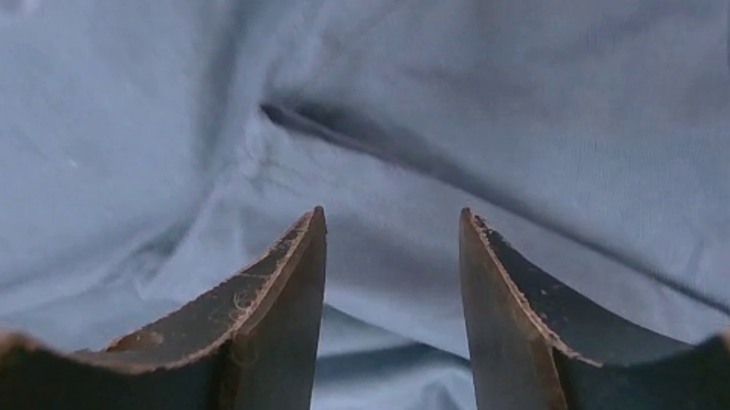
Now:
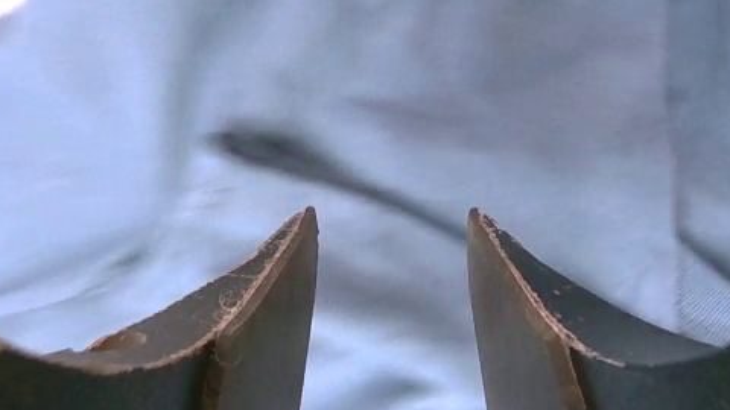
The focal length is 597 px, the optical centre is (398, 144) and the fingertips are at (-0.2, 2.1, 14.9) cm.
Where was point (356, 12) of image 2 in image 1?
out of view
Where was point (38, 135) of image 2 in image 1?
[57, 110]
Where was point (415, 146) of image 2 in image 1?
[474, 118]
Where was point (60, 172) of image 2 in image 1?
[84, 149]
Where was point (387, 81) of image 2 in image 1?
[446, 50]
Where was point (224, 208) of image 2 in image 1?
[268, 183]
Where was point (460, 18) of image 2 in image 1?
out of view
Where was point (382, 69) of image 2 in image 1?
[441, 38]
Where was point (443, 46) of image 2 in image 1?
[505, 14]
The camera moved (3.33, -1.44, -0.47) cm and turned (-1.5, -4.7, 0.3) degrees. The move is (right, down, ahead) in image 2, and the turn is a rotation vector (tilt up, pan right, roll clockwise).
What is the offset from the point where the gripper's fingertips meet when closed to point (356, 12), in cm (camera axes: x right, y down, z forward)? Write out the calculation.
Match in image 1: out of view, so can't triangulate
Depth by eye: about 18.5 cm
Right of the camera = (x - centre x) * depth / focal length = (356 - 398) * 18.5 / 597 = -1.3 cm
Down from the camera = (y - centre y) * depth / focal length = (12 - 144) * 18.5 / 597 = -4.1 cm
Offset = (right, down, depth) - fingertips = (-1.3, -4.1, 18.5) - (-0.2, 2.1, 14.9) = (-1.1, -6.2, 3.6) cm
Between the fingers? no
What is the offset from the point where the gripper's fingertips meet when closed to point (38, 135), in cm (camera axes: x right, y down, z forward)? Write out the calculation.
Match in image 1: (57, 110)
Lens distortion: small
Without the rotation = (57, 110) rotated by (1.5, 4.7, -0.3) degrees = (118, 98)
Shift in x = 118 - 38 = 80 px
Pixels from centre = 118 - 398 = -280 px
Depth = (focal length * move right - pixels from centre * move ahead) / shift = (597 * 3.33 - (-280) * (-0.47)) / 80 = (1988.01 - 131.6) / 80 = 1856.41 / 80 = 23.2 cm
Right of the camera: about -14.2 cm
Down from the camera: about -0.3 cm
Offset = (right, down, depth) - fingertips = (-14.2, -0.3, 23.2) - (-0.2, 2.1, 14.9) = (-14.0, -2.4, 8.3) cm
Between the fingers? no
